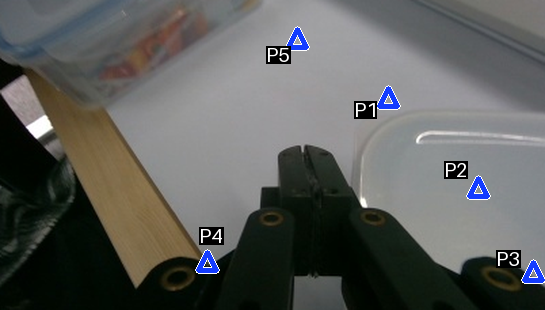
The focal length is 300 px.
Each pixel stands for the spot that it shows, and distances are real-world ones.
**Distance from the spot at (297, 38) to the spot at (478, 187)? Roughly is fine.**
roughly 17 centimetres

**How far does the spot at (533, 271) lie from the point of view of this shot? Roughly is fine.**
roughly 14 centimetres

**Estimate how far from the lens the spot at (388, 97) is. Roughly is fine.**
roughly 20 centimetres

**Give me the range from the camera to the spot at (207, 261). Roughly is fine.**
roughly 17 centimetres

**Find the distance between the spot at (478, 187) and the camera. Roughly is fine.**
roughly 16 centimetres

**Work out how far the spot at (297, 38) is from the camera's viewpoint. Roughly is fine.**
roughly 24 centimetres

